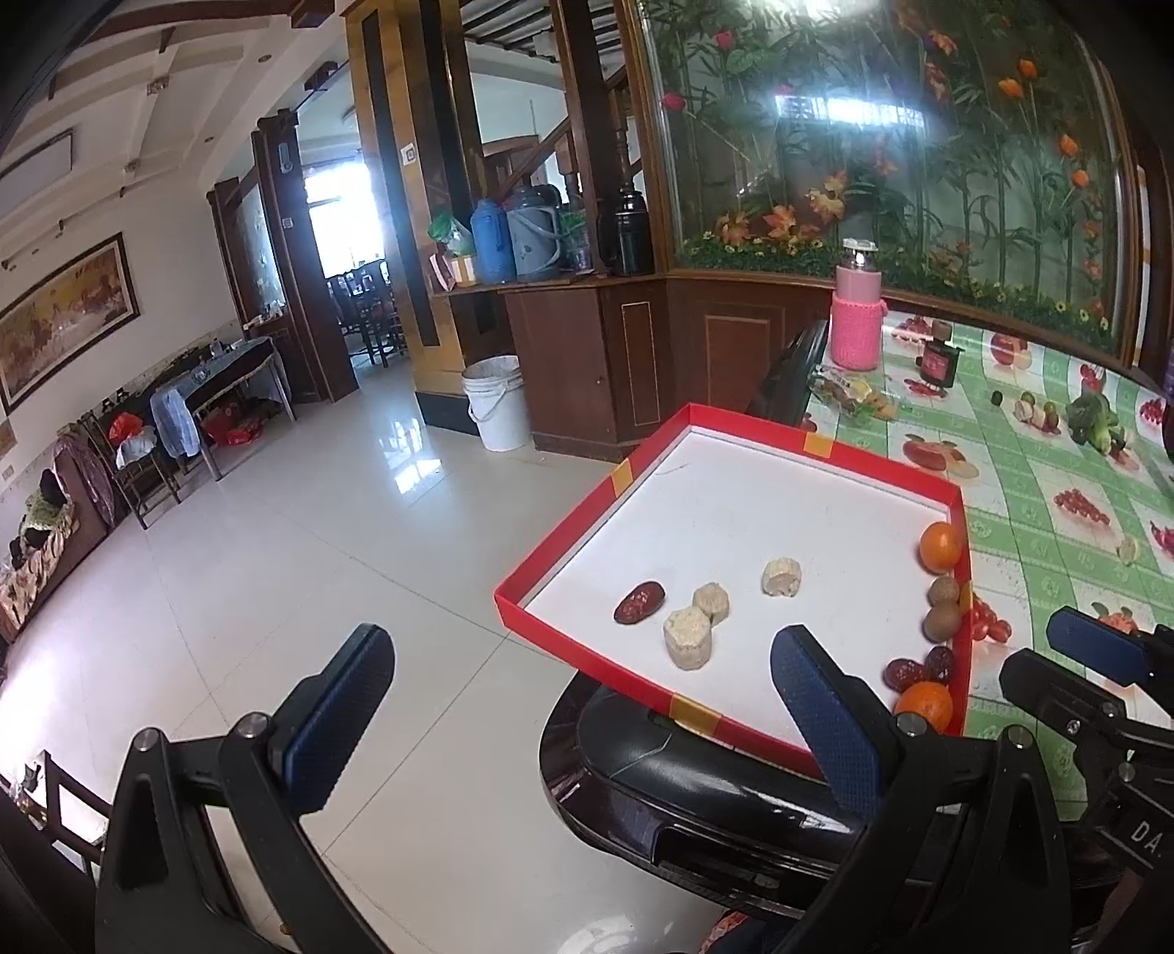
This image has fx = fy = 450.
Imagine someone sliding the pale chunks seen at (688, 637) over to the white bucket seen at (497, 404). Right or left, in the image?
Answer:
left
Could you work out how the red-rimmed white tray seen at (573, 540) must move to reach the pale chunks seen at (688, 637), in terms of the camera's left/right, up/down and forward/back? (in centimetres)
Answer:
5.8 cm to the right, then 4.0 cm down, then 8.3 cm back
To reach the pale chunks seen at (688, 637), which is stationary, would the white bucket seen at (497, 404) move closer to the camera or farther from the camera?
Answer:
closer
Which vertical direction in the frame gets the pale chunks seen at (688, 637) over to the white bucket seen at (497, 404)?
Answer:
up
